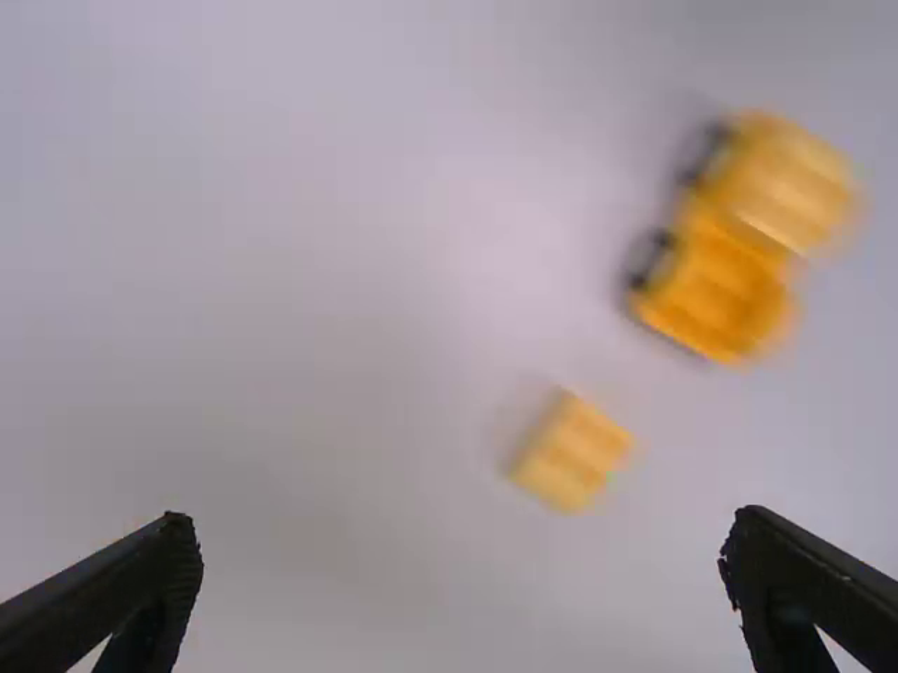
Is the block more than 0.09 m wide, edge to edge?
No
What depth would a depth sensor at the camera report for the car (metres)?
0.22 m
